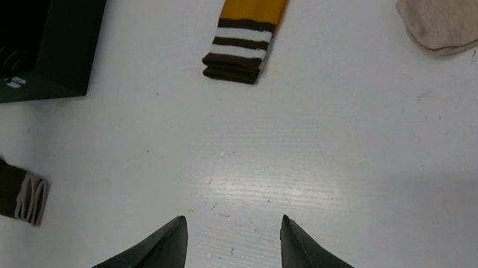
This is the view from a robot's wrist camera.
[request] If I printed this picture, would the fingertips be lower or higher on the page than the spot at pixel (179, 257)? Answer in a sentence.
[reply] In the picture, the fingertips appear higher than the spot at pixel (179, 257).
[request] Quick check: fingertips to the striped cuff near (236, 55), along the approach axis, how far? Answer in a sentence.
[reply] For the fingertips to be even with the striped cuff near (236, 55), the arm must advance 265 millimeters.
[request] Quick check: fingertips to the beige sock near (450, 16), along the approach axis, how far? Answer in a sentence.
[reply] For the fingertips to be even with the beige sock near (450, 16), the arm must advance 205 millimeters.
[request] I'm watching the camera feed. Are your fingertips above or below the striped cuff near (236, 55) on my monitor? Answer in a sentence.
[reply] The fingertips appear below the striped cuff near (236, 55) in the frame.
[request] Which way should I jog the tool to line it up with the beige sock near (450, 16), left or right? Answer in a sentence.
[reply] For alignment with the beige sock near (450, 16), the direction of travel is right.
